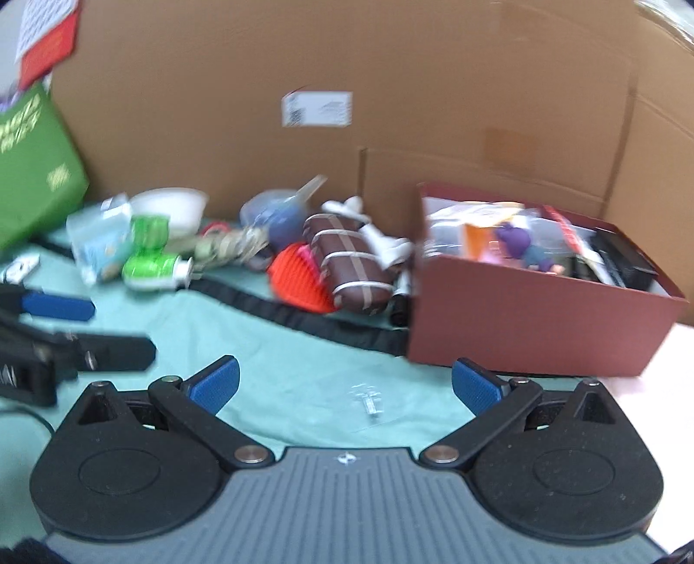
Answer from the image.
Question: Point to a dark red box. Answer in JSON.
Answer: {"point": [533, 329]}

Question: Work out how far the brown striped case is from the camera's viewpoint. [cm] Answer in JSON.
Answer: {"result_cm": 29.4}

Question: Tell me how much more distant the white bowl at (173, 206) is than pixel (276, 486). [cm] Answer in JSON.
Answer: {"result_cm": 28.8}

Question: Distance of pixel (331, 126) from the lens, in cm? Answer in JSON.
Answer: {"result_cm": 34.8}

